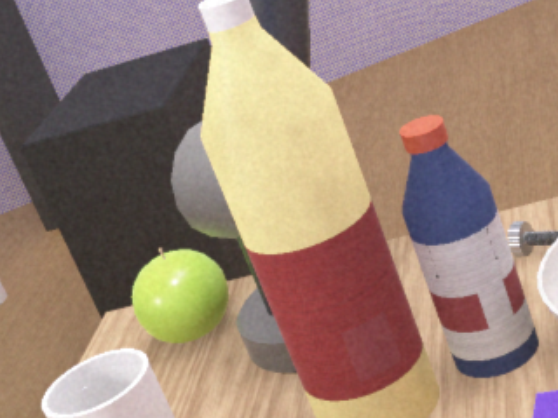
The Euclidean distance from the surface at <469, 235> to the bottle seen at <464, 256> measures 1.5 cm.
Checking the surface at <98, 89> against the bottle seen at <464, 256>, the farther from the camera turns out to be the surface at <98, 89>.
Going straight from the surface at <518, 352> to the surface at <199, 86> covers 182.9 cm.
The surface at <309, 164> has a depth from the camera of 72.6 cm.
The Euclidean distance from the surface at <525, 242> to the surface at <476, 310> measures 16.5 cm.
